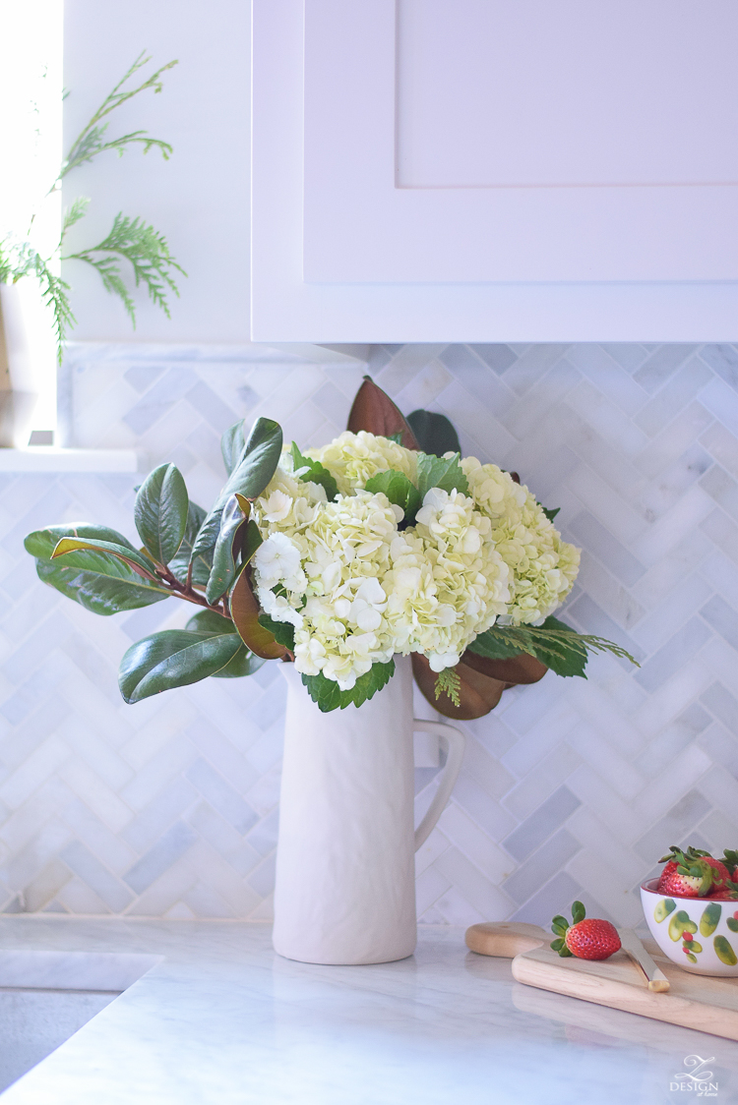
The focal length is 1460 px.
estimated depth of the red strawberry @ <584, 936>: 106.9 cm
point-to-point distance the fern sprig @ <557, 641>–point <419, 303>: 29.6 cm
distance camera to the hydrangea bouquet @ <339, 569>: 100.4 cm
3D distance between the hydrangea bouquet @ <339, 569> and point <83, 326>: 40.5 cm
